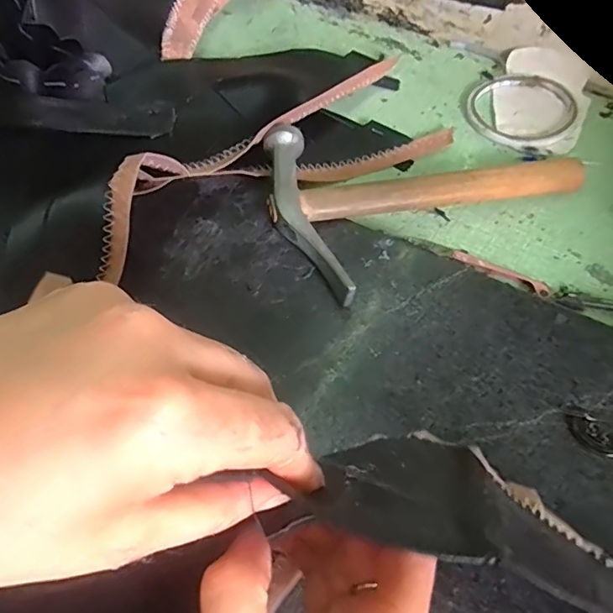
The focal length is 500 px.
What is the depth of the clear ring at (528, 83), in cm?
42.8
